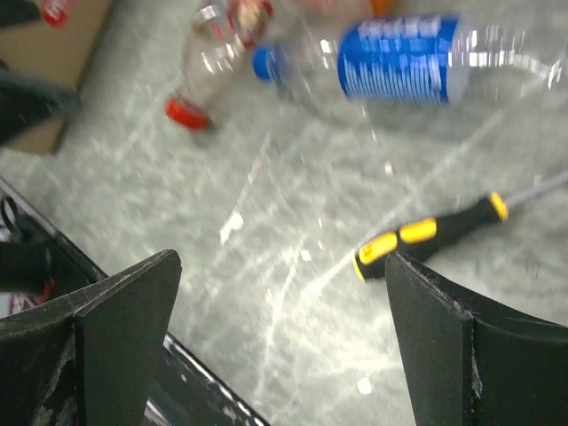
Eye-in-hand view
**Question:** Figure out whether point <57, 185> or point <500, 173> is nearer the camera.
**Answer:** Point <500, 173>.

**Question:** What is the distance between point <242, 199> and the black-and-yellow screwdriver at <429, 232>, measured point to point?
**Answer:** 176 millimetres.

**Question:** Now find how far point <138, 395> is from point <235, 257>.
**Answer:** 238 millimetres.

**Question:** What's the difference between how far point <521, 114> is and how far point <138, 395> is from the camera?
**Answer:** 135 millimetres.

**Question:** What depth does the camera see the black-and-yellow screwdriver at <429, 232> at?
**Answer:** 243 millimetres.

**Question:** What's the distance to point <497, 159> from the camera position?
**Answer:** 252 millimetres.

